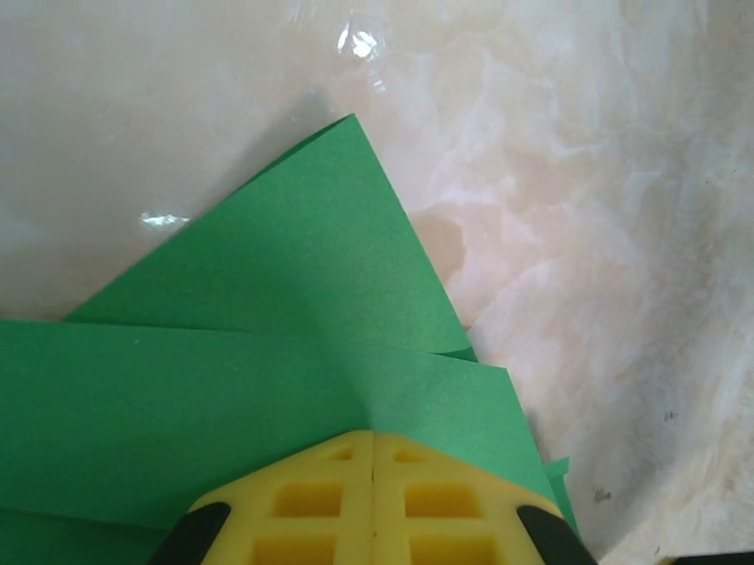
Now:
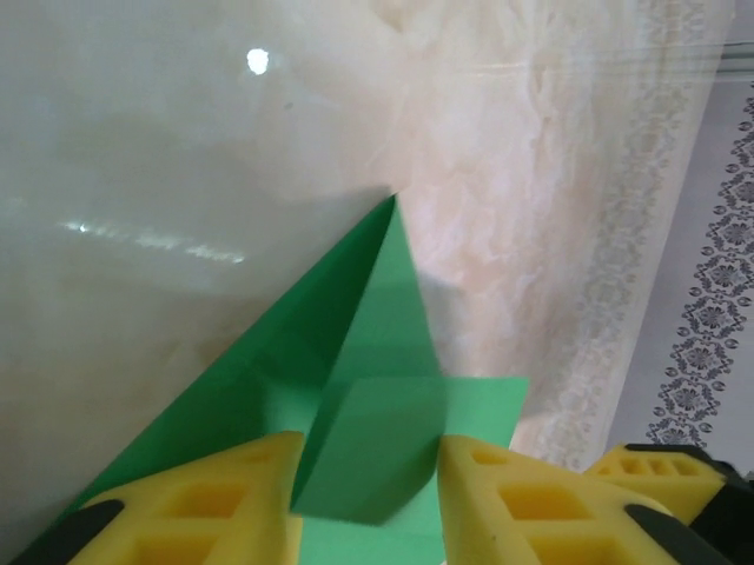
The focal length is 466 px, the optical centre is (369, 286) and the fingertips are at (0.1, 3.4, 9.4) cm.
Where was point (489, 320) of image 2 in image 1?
[583, 241]
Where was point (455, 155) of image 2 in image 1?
[452, 3]
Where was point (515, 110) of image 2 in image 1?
out of view
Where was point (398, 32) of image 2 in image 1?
out of view
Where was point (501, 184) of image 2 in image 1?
[559, 40]
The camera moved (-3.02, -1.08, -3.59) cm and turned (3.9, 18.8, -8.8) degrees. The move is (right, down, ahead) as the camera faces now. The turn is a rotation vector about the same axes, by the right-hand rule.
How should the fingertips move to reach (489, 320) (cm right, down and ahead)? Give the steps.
In image 1: (583, 241)
Lens distortion: small
Without the rotation = (583, 241) rotated by (-3.9, -18.8, 8.8) degrees = (419, 295)
Parallax in x = 419 - 489 = -70 px
Pixels from centre = 419 - 369 = 50 px
Depth = (focal length * move right - pixels from centre * move ahead) / parallax = (466 * (-3.02) - 50 * (-3.59)) / (-70) = (-1407.32 - (-179.5)) / (-70) = -1227.82 / (-70) = 17.5 cm
Right of the camera = (x - centre x) * depth / focal length = (489 - 369) * 17.5 / 466 = 4.5 cm
Down from the camera = (y - centre y) * depth / focal length = (320 - 286) * 17.5 / 466 = 1.3 cm
From the fingertips = (right, down, depth) - fingertips = (4.5, 1.3, 17.5) - (0.1, 3.4, 9.4) = (4.4, -2.1, 8.1) cm
Is that point where the fingertips would close? no
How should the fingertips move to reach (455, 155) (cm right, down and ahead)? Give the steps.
In image 1: (452, 3)
Lens distortion: small
Without the rotation = (452, 3) rotated by (-3.9, -18.8, 8.8) degrees = (336, 53)
Parallax in x = 336 - 455 = -119 px
Pixels from centre = 336 - 369 = -33 px
Depth = (focal length * move right - pixels from centre * move ahead) / parallax = (466 * (-3.02) - (-33) * (-3.59)) / (-119) = (-1407.32 - 118.47) / (-119) = -1525.79 / (-119) = 12.8 cm
Right of the camera = (x - centre x) * depth / focal length = (455 - 369) * 12.8 / 466 = 2.4 cm
Down from the camera = (y - centre y) * depth / focal length = (155 - 286) * 12.8 / 466 = -3.6 cm
From the fingertips = (right, down, depth) - fingertips = (2.4, -3.6, 12.8) - (0.1, 3.4, 9.4) = (2.3, -7.0, 3.4) cm
Is that point where the fingertips would close? no
